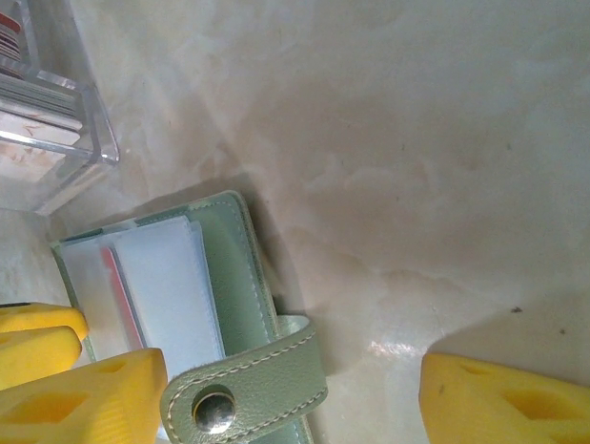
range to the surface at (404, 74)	77 mm
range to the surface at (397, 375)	96 mm
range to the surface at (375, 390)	102 mm
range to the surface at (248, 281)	108 mm
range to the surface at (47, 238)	235 mm
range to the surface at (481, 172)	73 mm
